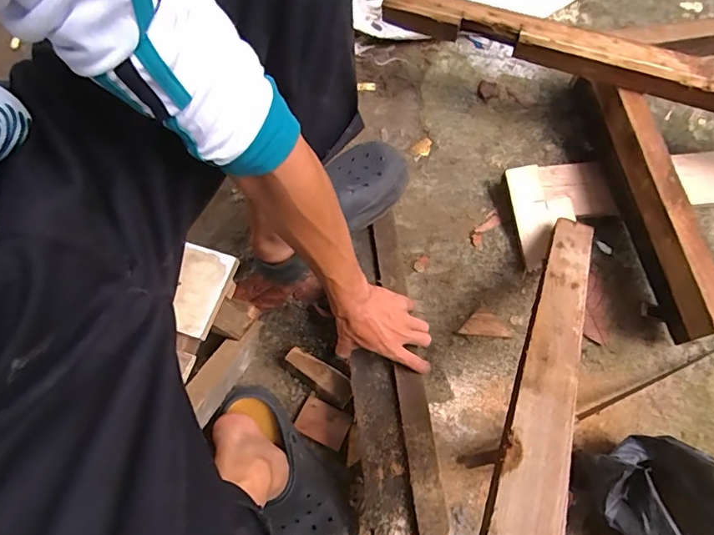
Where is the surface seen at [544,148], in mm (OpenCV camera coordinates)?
(348, -220, 863)

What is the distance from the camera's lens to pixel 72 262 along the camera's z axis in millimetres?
343

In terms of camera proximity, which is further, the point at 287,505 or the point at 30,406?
the point at 287,505

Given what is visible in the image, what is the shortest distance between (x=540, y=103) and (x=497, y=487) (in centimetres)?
75.3

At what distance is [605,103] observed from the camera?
0.775 m

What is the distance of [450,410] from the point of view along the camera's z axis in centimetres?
72.9

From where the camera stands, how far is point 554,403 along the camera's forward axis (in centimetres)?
46.1

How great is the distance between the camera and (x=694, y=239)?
63.4 centimetres

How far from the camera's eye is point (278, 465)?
0.596m

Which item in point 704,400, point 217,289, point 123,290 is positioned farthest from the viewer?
point 704,400

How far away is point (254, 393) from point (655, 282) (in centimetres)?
65.7

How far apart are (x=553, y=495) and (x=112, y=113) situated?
49.9cm

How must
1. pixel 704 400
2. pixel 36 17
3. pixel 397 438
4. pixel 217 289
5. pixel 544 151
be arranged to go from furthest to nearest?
pixel 544 151 → pixel 704 400 → pixel 397 438 → pixel 217 289 → pixel 36 17

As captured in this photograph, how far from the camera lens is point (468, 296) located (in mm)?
786

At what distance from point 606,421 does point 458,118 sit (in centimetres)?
58.4

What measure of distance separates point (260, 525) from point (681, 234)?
657mm

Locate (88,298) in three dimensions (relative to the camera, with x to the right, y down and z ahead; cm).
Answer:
(-21.2, 2.5, 38.2)

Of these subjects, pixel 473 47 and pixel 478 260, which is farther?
pixel 473 47

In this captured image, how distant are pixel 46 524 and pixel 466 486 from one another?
555 millimetres

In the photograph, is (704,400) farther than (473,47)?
No

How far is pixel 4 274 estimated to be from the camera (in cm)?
32.0

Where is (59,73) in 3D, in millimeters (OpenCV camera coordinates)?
(-249, -163, 407)

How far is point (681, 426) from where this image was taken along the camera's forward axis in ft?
2.307
